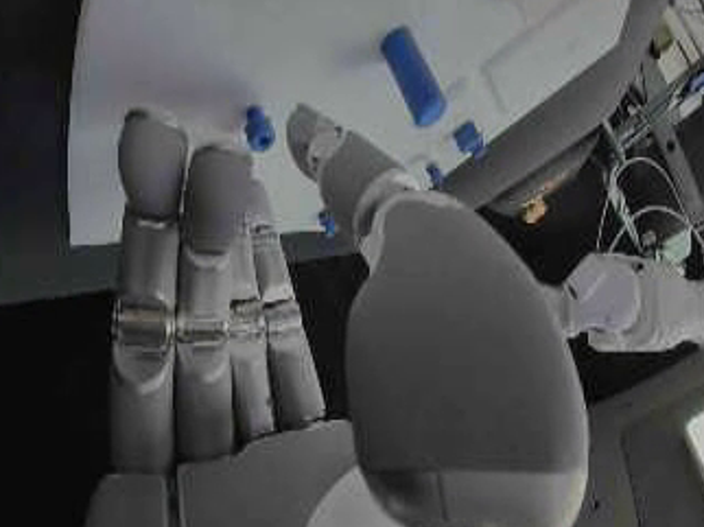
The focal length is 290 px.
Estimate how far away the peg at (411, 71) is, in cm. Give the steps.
True size ≈ 4.0 cm
Edges: (392, 31), (434, 120)
Apparent size = √((434 − 392)² + (120 − 31)²) = 98 px
Depth = focal length × true size / apparent size = 290 × 4.0 / 98 = 11.8 cm
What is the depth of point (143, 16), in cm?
7.3
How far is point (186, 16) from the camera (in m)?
0.081
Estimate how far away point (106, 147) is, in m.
0.110
